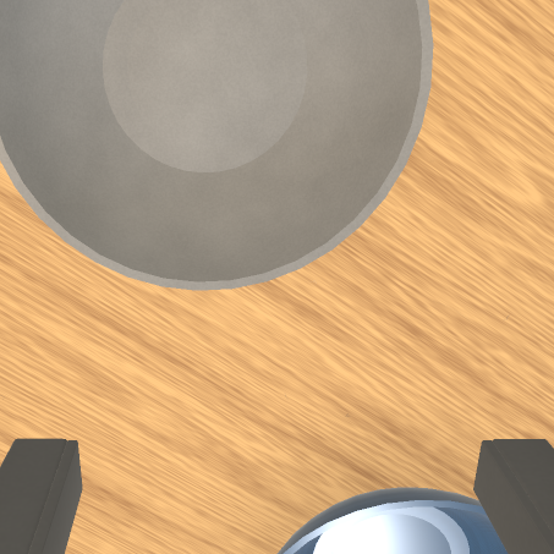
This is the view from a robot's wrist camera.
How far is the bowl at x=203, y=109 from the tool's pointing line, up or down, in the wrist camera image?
4.1cm up
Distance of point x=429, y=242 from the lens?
23.4cm
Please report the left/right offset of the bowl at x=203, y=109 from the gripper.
1.5cm left
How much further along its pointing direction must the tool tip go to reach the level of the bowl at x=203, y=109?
13.2cm
